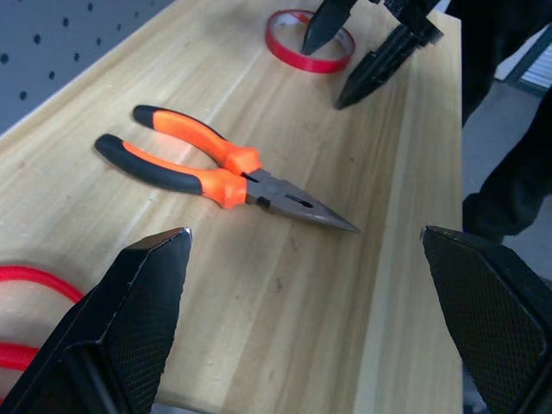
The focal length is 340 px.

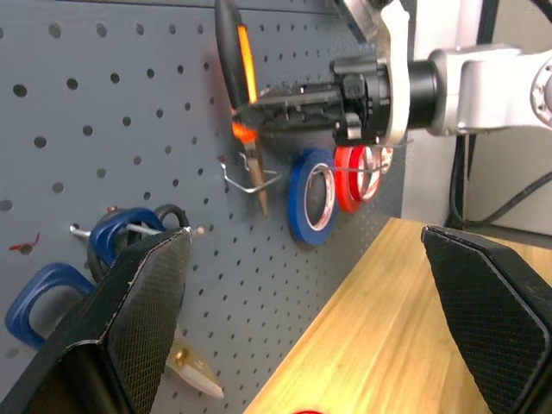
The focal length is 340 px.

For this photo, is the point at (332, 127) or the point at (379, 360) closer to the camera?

The point at (332, 127)

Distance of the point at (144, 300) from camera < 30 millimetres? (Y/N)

N

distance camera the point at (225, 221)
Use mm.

Roughly 285 millimetres

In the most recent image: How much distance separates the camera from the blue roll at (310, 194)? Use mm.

Roughly 386 millimetres

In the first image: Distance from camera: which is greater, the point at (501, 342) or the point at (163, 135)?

The point at (163, 135)

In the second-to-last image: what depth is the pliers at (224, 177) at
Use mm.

Roughly 198 millimetres

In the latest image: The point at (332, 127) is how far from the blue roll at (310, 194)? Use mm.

Roughly 142 millimetres

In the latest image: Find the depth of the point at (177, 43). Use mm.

Roughly 216 millimetres

